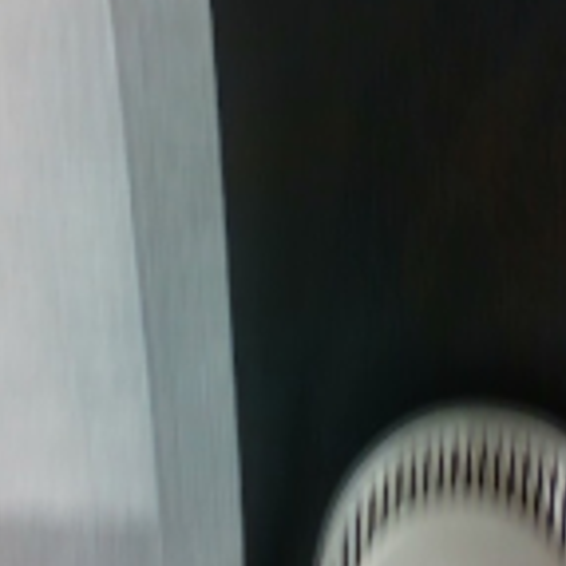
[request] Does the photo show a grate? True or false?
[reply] True.
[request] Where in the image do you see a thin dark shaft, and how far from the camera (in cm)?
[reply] Not in the image.
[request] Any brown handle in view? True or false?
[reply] False.
